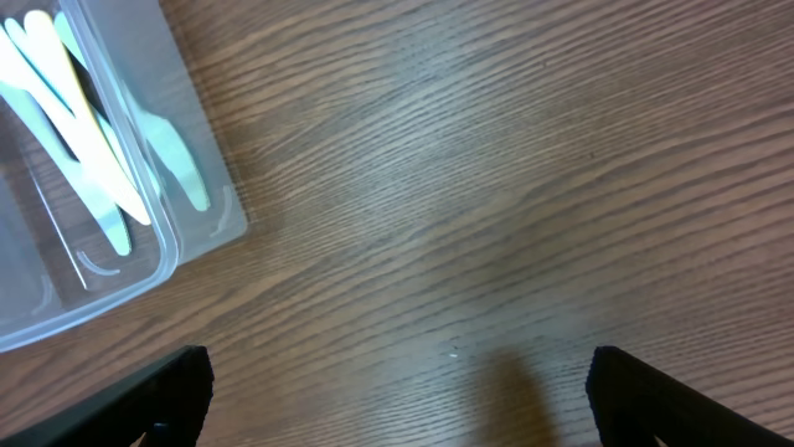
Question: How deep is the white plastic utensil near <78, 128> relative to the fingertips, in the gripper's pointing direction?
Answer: Ignoring sideways offset, the white plastic utensil near <78, 128> is ahead of the fingertips along the tool axis by 225 mm.

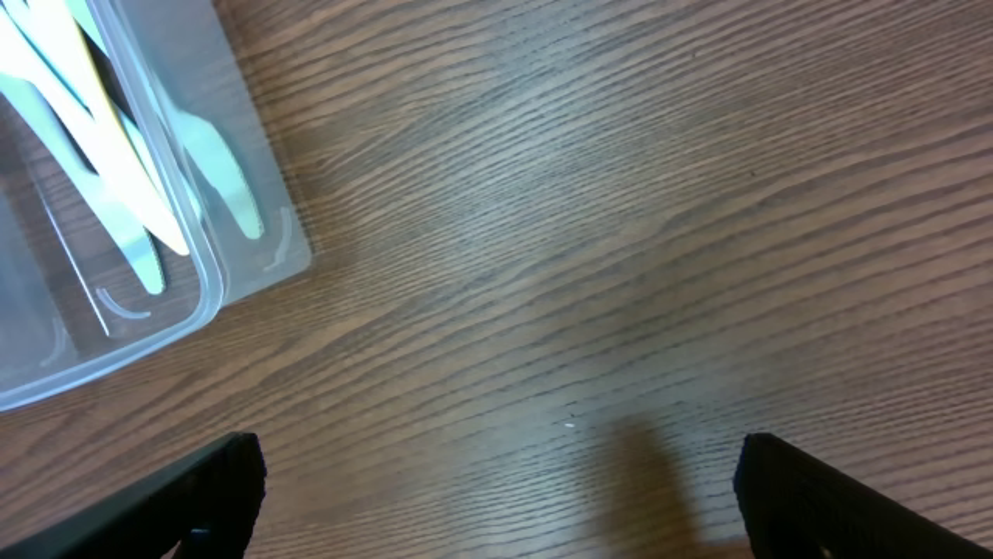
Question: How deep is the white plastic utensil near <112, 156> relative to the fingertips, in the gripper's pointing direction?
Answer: Ignoring sideways offset, the white plastic utensil near <112, 156> is ahead of the fingertips along the tool axis by 222 mm.

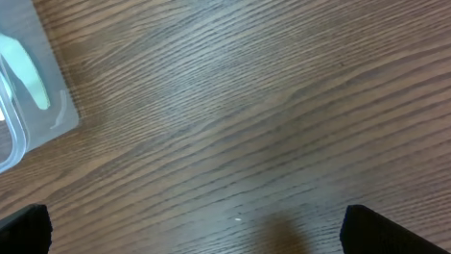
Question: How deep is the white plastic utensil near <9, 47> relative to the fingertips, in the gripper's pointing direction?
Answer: Ignoring sideways offset, the white plastic utensil near <9, 47> is ahead of the fingertips along the tool axis by 228 mm.

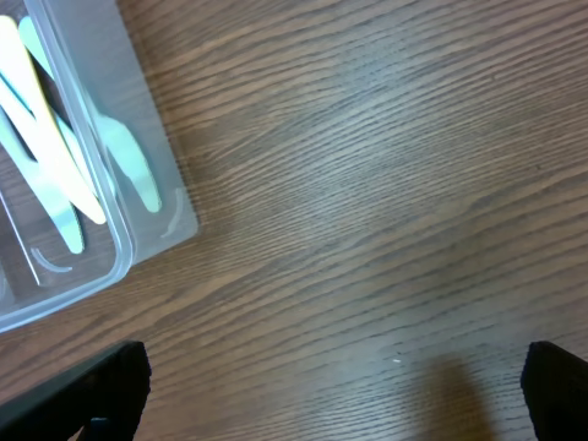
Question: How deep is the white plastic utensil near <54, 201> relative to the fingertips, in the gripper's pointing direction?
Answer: Ignoring sideways offset, the white plastic utensil near <54, 201> is ahead of the fingertips along the tool axis by 218 mm.

